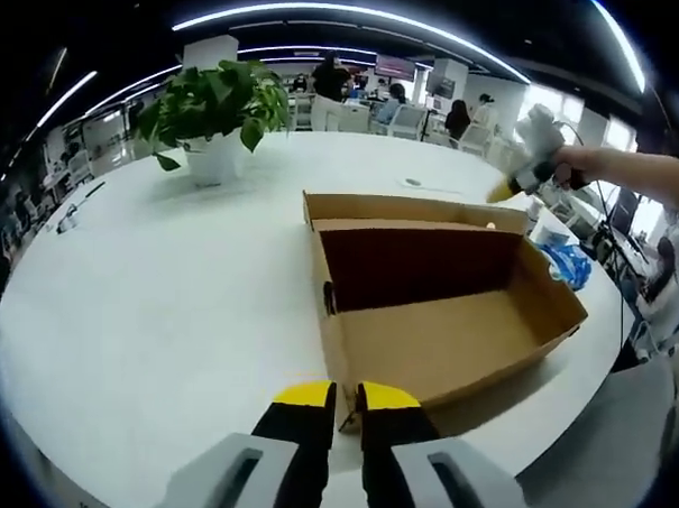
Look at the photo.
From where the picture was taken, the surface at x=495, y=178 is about eighty centimetres away.
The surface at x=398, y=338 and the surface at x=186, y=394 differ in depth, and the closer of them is the surface at x=186, y=394.
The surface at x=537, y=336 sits twenty-two centimetres from the camera.
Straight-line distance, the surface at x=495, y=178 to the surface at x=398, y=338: ninety-one centimetres.
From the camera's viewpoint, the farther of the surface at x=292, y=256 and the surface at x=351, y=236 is the surface at x=292, y=256.
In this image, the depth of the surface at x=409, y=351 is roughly twenty-two centimetres.
